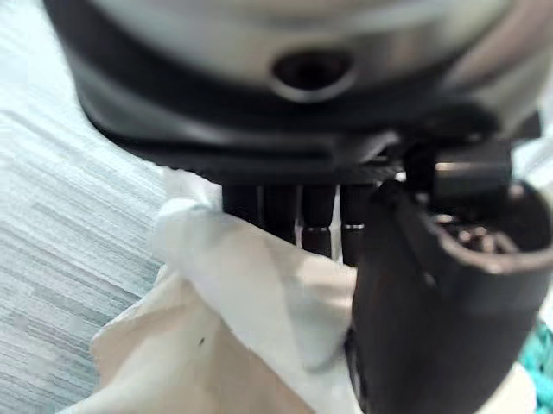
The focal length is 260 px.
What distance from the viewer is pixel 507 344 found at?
4.2 cm

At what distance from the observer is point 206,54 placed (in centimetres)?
4.4

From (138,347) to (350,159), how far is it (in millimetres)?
174

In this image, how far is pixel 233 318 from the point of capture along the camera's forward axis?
0.322 feet

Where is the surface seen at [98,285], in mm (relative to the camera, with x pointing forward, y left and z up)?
(677, 499, -171)

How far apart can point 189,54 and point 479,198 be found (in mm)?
58

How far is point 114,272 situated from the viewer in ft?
2.33

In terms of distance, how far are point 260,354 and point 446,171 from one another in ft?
0.27

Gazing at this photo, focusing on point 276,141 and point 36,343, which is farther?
point 36,343

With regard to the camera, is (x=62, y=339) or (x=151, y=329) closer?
(x=151, y=329)

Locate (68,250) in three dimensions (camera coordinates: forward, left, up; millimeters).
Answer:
(674, 575, -80)

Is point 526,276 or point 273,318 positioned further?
point 273,318

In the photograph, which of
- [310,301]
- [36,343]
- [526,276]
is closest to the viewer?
[526,276]

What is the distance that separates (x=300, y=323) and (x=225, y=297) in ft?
0.11

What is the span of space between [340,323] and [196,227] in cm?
7.5

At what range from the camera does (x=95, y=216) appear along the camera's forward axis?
29.59 inches

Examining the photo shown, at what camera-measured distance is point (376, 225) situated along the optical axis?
0.06 metres

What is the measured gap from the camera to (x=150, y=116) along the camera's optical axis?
52 mm

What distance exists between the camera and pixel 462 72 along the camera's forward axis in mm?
44

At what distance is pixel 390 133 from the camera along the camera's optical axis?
53 millimetres

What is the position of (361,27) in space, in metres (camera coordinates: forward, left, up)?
(0.041, -0.012, 0.031)

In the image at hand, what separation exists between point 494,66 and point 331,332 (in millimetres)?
72

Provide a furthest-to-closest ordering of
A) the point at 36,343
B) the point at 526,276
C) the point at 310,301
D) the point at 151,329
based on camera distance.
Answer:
the point at 36,343, the point at 151,329, the point at 310,301, the point at 526,276
